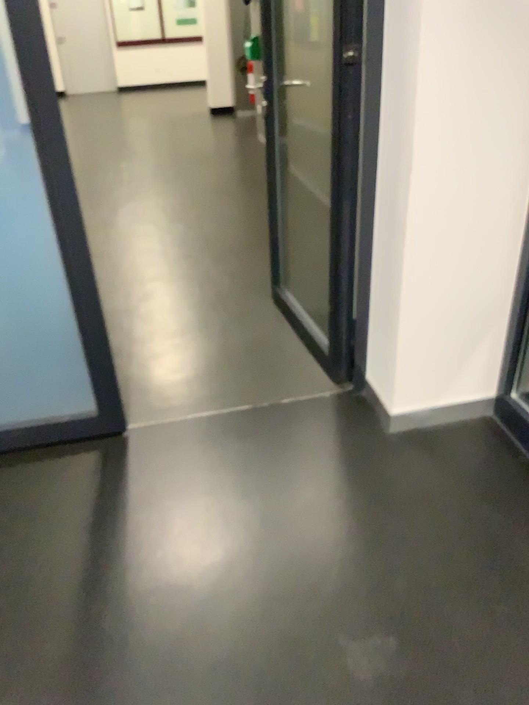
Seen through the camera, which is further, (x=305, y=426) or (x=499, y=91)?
(x=305, y=426)

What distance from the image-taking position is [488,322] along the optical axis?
80.1 inches

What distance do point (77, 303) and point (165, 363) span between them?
2.39 feet

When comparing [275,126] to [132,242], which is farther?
[132,242]

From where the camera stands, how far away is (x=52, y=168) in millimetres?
1753

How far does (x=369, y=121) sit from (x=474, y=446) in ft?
3.81

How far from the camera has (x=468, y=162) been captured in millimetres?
1729

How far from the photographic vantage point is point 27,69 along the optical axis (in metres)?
1.62

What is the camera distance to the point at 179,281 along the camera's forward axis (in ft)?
11.4

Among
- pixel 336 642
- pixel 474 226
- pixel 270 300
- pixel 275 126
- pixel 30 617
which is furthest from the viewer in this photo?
pixel 270 300

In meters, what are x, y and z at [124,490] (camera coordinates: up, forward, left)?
(-0.48, 1.96, 0.46)

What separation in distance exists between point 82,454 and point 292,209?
268 cm

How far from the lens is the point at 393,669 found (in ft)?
4.54

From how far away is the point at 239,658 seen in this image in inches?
56.2

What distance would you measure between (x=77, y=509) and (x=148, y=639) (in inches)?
21.4

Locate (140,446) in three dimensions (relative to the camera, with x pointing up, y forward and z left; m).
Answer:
(-0.37, 2.16, 0.45)

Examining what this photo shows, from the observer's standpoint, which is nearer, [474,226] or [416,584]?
[416,584]

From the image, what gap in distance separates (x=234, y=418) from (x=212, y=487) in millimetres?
380

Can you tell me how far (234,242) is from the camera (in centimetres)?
400

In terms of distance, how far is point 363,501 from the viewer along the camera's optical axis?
1859 mm

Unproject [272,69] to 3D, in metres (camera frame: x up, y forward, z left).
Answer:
(1.23, 2.64, -0.04)

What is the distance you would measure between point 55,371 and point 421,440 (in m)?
1.41

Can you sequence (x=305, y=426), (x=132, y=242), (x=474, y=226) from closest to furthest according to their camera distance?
(x=474, y=226)
(x=305, y=426)
(x=132, y=242)
